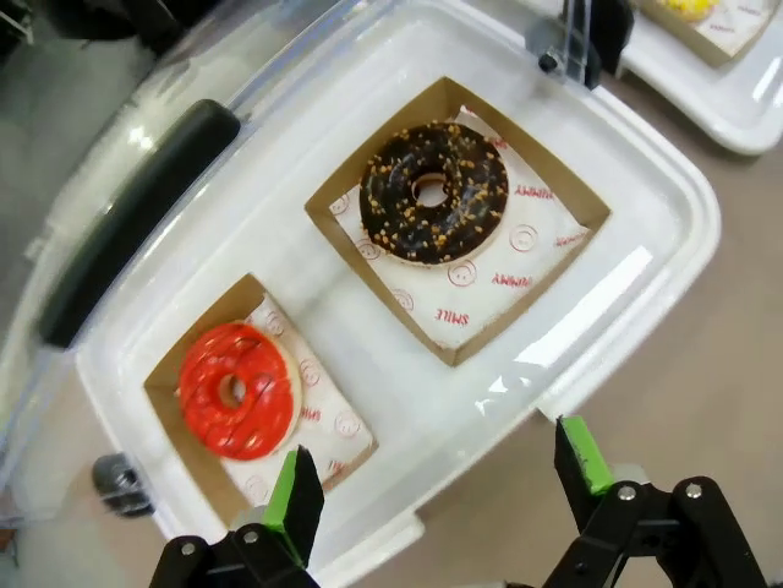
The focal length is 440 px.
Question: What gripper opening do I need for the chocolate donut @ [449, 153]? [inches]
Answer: 3.6

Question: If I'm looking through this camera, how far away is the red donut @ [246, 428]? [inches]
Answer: 10.6

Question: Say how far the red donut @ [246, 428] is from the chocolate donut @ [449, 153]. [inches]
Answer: 8.4

